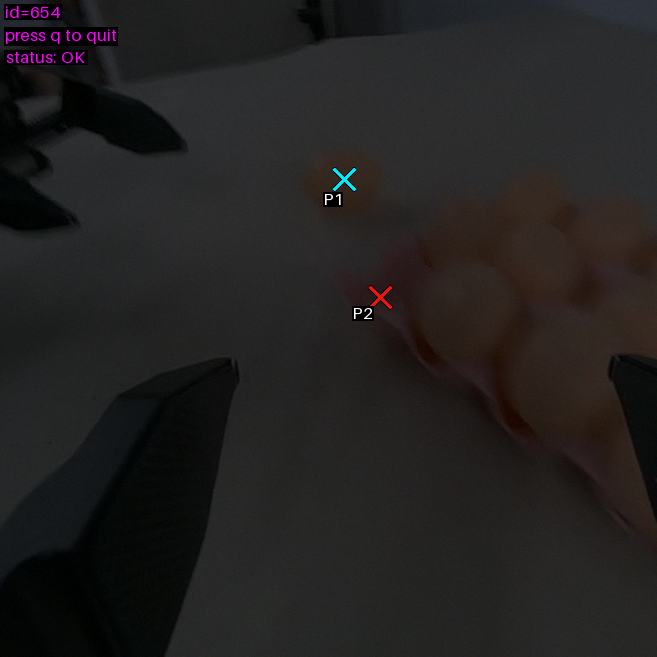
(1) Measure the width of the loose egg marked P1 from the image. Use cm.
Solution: ~5.0 centimeters.
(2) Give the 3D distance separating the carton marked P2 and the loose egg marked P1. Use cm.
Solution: ~11.0 centimeters.
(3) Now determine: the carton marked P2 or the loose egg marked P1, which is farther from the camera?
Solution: The loose egg.
